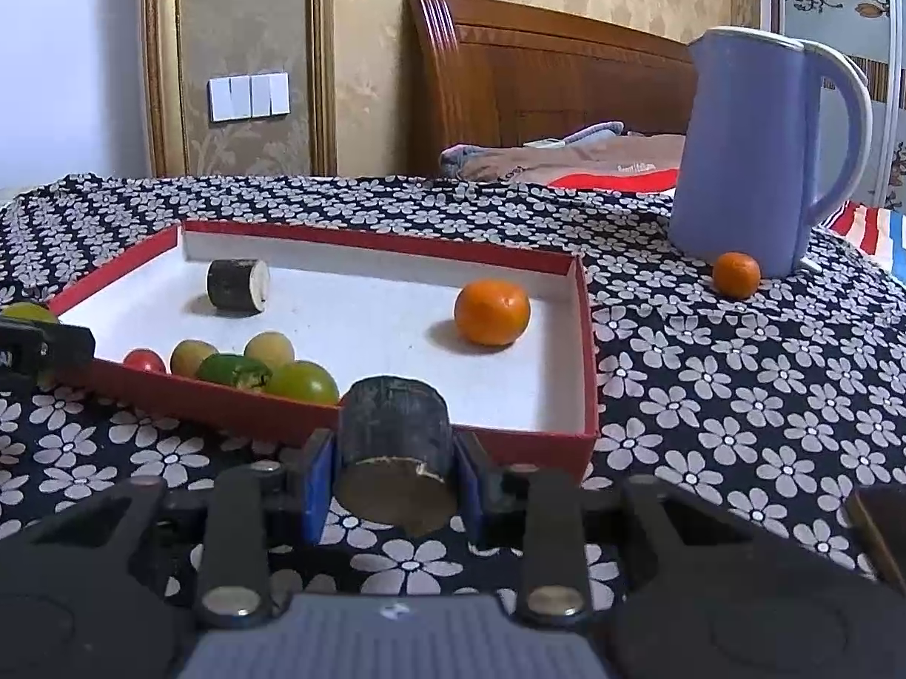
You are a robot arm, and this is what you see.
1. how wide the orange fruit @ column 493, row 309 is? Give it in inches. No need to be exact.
2 inches.
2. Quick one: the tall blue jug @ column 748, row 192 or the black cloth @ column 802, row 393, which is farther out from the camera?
The tall blue jug.
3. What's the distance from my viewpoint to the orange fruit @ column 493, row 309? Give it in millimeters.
312 millimeters.
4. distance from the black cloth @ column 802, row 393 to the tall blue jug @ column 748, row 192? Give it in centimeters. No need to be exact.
24 centimeters.
